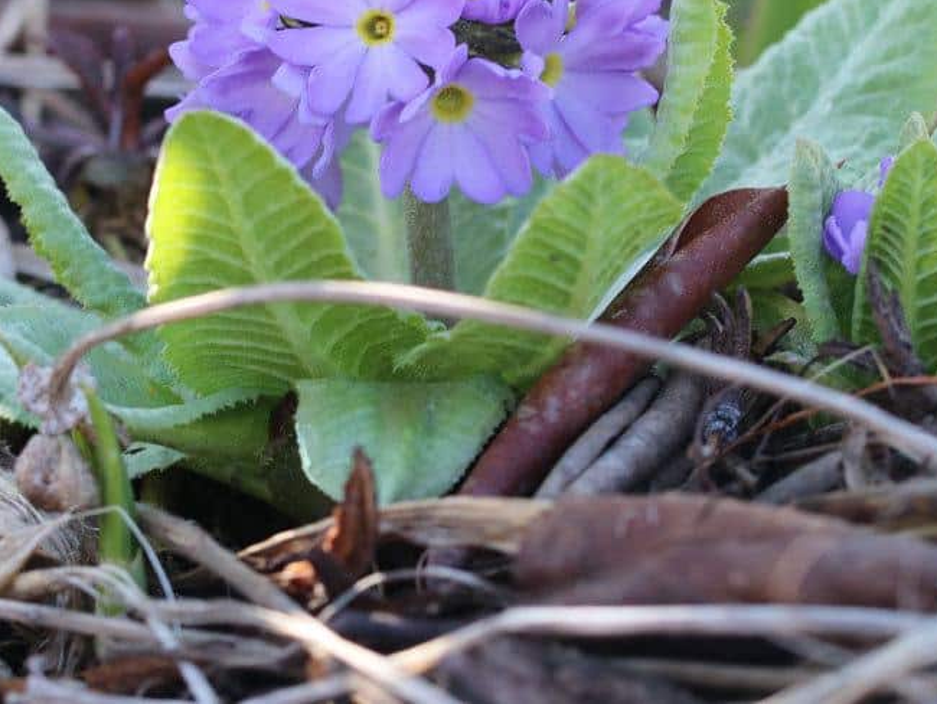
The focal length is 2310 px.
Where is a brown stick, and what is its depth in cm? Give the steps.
Pixel: (633, 312)
Edge pixels: (477, 494), (774, 188)
Size in the image = sqrt((774 - 477)**2 + (494 - 188)**2) = 426 px
Real size ~ 5.2 cm
Depth = focal length * real size / size in the image = 2310 * 5.2 / 426 = 28.2 cm
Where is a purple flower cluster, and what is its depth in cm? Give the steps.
Pixel: (427, 44)
Edge pixels: (176, 44), (660, 52)
Size in the image = sqrt((660 - 176)**2 + (52 - 44)**2) = 484 px
Real size ~ 5.9 cm
Depth = focal length * real size / size in the image = 2310 * 5.9 / 484 = 28.2 cm
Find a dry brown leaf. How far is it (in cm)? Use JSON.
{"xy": [721, 554], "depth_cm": 24.0}
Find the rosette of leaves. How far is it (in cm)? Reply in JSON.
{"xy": [299, 235], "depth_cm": 27.0}
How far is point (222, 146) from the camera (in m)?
0.26
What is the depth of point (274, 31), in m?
0.28
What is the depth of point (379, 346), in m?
0.28
